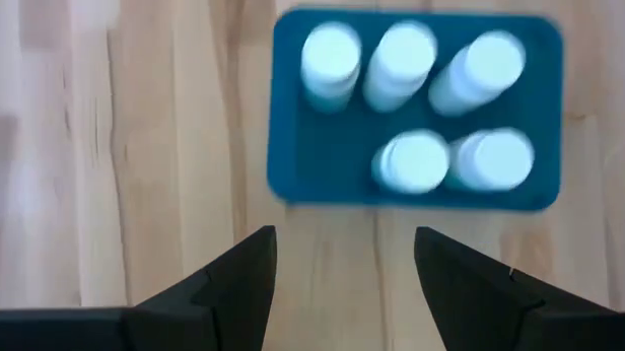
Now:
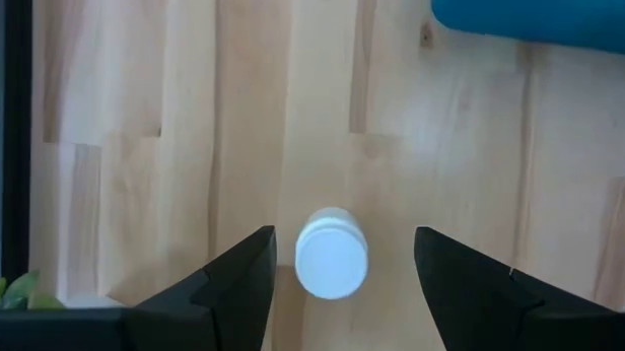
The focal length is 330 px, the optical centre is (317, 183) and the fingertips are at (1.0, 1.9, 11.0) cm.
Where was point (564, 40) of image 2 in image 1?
[403, 202]
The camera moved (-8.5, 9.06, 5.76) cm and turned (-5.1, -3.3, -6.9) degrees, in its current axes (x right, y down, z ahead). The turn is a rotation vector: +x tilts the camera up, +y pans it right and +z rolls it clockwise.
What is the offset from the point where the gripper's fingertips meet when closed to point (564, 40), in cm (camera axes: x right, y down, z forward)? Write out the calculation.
In image 1: (403, 202)
Lens distortion: small
Without the rotation = (403, 202) rotated by (5.1, 3.3, 6.9) degrees = (422, 184)
Parallax in y = 184 − 40 = 144 px
Pixels from centre = 184 − 183 = 1 px
Depth = (focal length × move down − pixels from centre × move ahead) / parallax = (330 × 9.06 − 1 × 5.76) / 144 = (2989.8 − 5.76) / 144 = 2984.04 / 144 = 20.7 cm
Right of the camera ≈ 15.8 cm
Down from the camera ≈ -9.2 cm
Offset = (right, down, depth) − fingertips = (15.8, -9.2, 20.7) − (1.0, 1.9, 11.0) = (14.8, -11.1, 9.7) cm
Between the fingers? no
